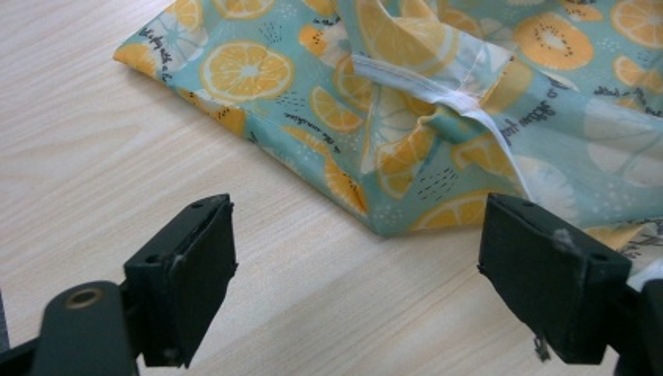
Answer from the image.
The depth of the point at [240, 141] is 190 millimeters.
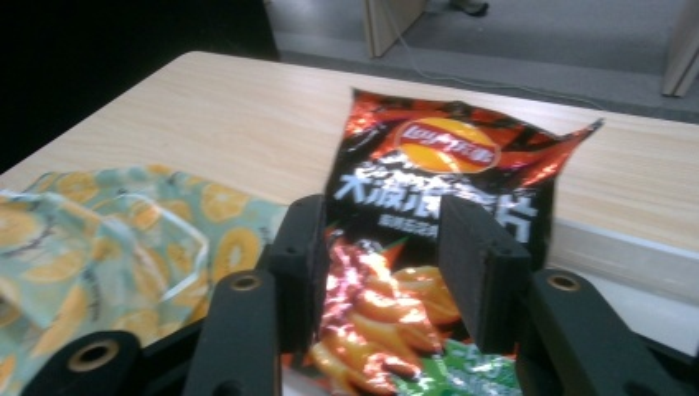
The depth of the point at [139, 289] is 230 millimeters.
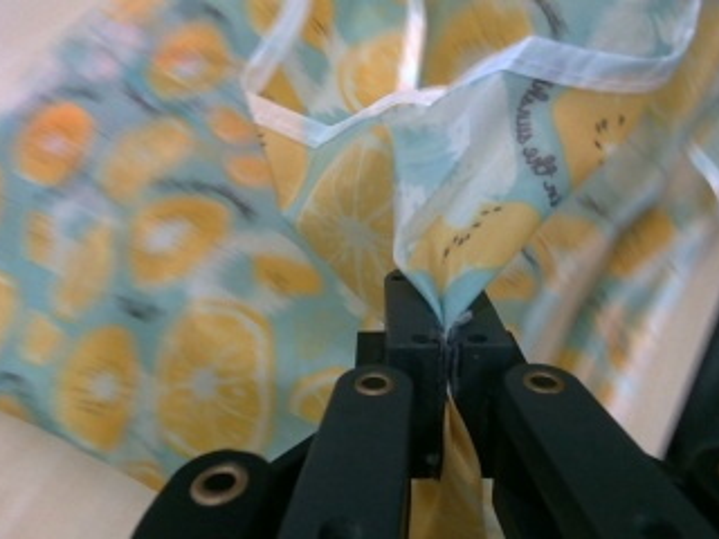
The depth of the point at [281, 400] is 218 millimeters.
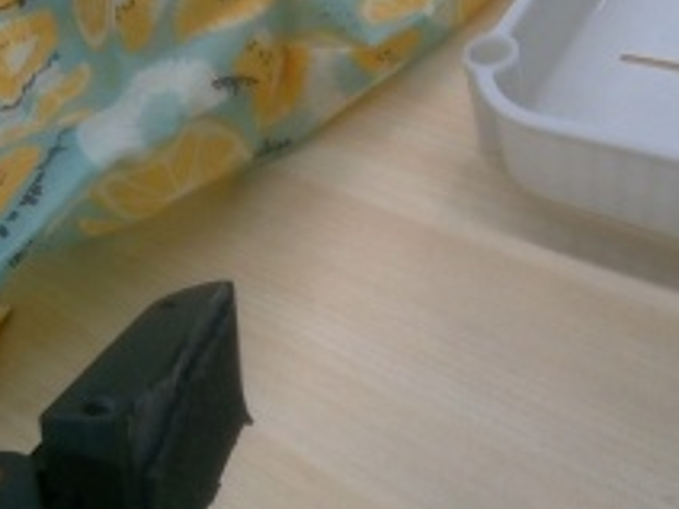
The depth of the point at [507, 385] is 182 millimeters.
